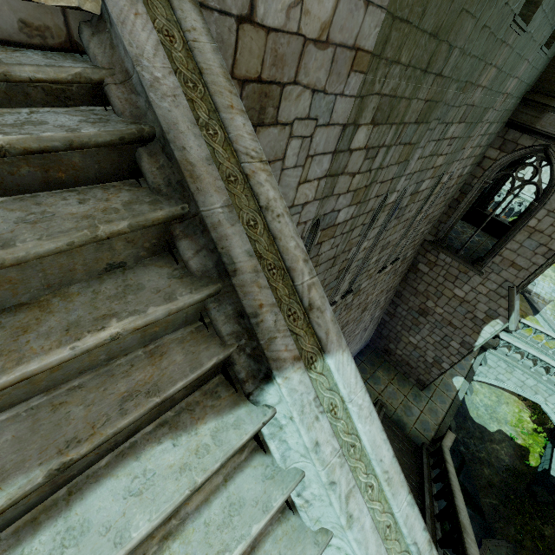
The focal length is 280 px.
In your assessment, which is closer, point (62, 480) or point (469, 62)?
point (62, 480)

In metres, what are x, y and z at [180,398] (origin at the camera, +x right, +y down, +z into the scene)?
(-0.48, 0.60, 1.38)

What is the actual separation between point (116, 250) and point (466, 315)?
1411cm

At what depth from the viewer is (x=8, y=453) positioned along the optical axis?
3.10 feet

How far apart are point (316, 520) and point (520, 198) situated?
57.4 meters

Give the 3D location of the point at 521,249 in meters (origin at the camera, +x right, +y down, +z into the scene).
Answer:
(8.73, -1.01, 9.92)

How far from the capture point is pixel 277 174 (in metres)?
3.04

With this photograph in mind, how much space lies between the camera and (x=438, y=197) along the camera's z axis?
29.5ft

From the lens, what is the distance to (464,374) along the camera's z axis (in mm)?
16578

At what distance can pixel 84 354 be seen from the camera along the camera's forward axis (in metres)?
1.12

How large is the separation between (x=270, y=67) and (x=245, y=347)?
2.17 metres

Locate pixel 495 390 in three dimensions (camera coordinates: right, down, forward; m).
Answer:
(18.64, 9.67, 23.72)

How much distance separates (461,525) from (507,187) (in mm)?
52254

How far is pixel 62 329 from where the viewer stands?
108cm

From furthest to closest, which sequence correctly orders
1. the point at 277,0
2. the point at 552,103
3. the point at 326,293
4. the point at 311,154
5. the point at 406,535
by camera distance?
1. the point at 552,103
2. the point at 326,293
3. the point at 311,154
4. the point at 277,0
5. the point at 406,535

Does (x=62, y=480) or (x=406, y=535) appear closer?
(x=62, y=480)

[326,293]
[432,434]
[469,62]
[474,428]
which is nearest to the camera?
[469,62]

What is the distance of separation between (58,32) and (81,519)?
2.13m

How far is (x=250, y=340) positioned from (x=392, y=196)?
18.5 ft

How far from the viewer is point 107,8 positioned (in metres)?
1.32

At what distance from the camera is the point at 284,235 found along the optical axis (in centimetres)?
161

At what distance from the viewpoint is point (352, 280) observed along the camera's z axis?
26.5 feet

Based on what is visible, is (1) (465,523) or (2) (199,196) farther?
(1) (465,523)
